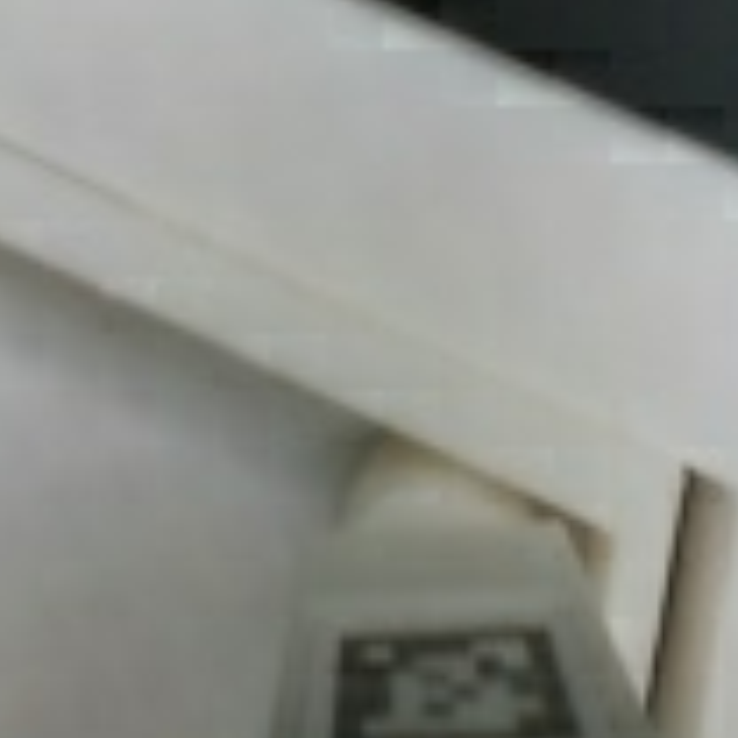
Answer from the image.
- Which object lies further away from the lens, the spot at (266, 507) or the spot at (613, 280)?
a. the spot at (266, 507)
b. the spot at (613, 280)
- a
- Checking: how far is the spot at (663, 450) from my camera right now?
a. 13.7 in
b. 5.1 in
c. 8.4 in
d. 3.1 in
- b
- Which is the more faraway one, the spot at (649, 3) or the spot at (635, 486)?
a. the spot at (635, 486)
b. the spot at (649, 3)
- b
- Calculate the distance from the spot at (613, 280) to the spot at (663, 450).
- 0.5 in
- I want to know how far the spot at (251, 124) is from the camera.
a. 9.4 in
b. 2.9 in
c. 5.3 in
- c
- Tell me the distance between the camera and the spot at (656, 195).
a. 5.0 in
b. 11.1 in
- a
